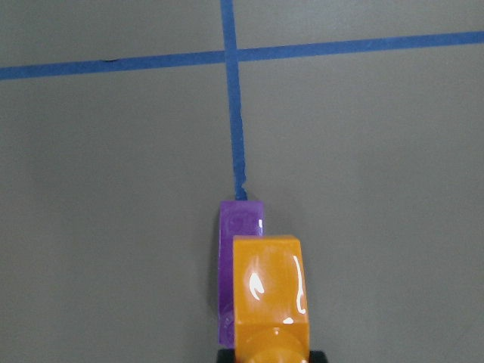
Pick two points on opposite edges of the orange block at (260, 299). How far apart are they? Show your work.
Physical span ≈ 3.2 cm
Endpoints: (234, 299), (306, 299)
Span in pixels = 306 − 234 = 72 px
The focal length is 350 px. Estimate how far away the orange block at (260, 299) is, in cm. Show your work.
Depth = focal length × physical span / span in pixels = 350 × 3.2 / 72 = 15.6 cm
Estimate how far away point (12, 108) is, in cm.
27.6
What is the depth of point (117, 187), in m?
0.27
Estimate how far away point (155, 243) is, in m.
0.27
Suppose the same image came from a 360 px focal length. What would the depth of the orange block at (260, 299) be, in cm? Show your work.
Depth = focal length × physical span / span in pixels = 360 × 3.2 / 72 = 16.0 cm
